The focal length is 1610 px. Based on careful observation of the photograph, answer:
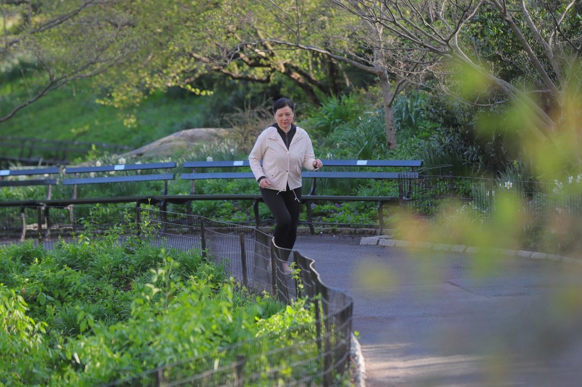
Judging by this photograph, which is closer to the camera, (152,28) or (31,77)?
(152,28)

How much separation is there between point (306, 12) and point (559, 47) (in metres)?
10.7

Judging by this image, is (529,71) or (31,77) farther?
(31,77)

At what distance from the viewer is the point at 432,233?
2116cm

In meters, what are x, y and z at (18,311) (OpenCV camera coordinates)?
(-2.12, 0.92, 12.53)

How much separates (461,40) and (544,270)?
25.7 feet

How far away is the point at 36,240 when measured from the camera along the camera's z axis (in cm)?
2602

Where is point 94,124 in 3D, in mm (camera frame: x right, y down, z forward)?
(-9056, -3202, 74562)

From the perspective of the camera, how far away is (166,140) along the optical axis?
42.8 meters

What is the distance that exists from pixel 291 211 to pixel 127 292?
76.7 inches

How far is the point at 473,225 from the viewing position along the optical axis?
20.2 meters

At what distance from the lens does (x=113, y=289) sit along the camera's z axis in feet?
57.0

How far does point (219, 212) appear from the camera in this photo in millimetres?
28266

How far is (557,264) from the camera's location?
17.3 meters

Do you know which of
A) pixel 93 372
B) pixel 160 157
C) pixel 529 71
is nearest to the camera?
pixel 93 372

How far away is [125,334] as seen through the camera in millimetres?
10023

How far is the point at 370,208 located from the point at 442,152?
147cm

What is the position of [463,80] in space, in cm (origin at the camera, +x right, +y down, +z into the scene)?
(250, -165, 2345)

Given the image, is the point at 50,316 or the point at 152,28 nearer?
the point at 50,316

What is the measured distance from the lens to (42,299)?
54.0ft

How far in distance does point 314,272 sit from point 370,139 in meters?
19.3

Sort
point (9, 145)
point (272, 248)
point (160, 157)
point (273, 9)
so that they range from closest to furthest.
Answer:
point (272, 248) < point (273, 9) < point (160, 157) < point (9, 145)

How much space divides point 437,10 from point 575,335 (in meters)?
9.23
